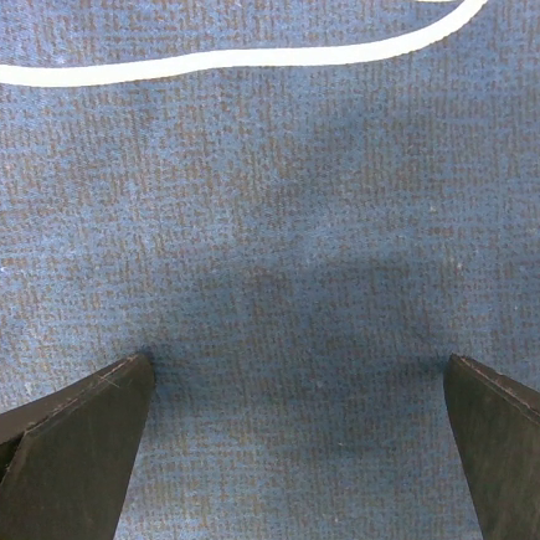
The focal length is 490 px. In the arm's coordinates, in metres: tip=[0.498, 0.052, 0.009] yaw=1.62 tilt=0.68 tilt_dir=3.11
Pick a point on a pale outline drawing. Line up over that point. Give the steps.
Pale outline drawing: pixel (411, 42)
Spot straight below the gripper: (294, 361)
Gap right in the image ≈ 0.034 m
Gap up in the image ≈ 0.092 m
Image right, in the arm's axes = (cos(yaw), sin(yaw)) = (cos(1.62), sin(1.62)) = (-0.049, 0.999)
Image up, in the arm's axes = (-sin(yaw), cos(yaw)) = (-0.999, -0.049)
Move = gap right · image right + gap up · image up = 0.034 · (-0.049, 0.999) + 0.092 · (-0.999, -0.049) = (-0.094, 0.029) m
Goal = tip + move = (0.498, 0.052) + (-0.094, 0.029) = (0.404, 0.081) m
Length of the move = √((-0.094)² + 0.029²) = 0.098 m
Lined up before moving (within 0.02 m)? 0.098 ≥ 0.02, so no
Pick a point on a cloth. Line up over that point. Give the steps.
Cloth: pixel (297, 235)
Spot straight below the gripper: (294, 361)
Gap right in the image ≈ 0.001 m
Gap up in the image ≈ 0.039 m
Image right, in the arm's axes = (cos(yaw), sin(yaw)) = (cos(1.62), sin(1.62)) = (-0.049, 0.999)
Image up, in the arm's axes = (-sin(yaw), cos(yaw)) = (-0.999, -0.049)
Move = gap right · image right + gap up · image up = 0.001 · (-0.049, 0.999) + 0.039 · (-0.999, -0.049) = (-0.039, -0.001) m
Goal = tip + move = (0.498, 0.052) + (-0.039, -0.001) = (0.459, 0.051) m
Length of the move = √((-0.039)² + (-0.001)²) = 0.039 m
Lined up before moving (within 0.02 m)? 0.039 ≥ 0.02, so no
